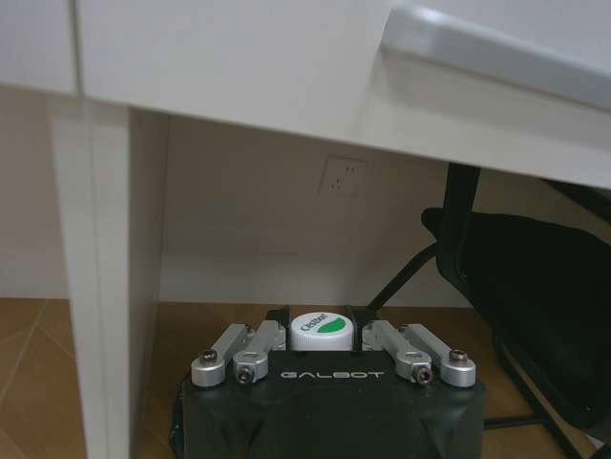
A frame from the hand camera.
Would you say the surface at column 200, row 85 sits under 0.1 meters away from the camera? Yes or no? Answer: No.
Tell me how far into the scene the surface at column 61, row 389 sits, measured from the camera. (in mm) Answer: 687
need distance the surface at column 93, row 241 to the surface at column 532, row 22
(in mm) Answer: 314
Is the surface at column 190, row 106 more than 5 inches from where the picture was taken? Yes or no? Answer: Yes.
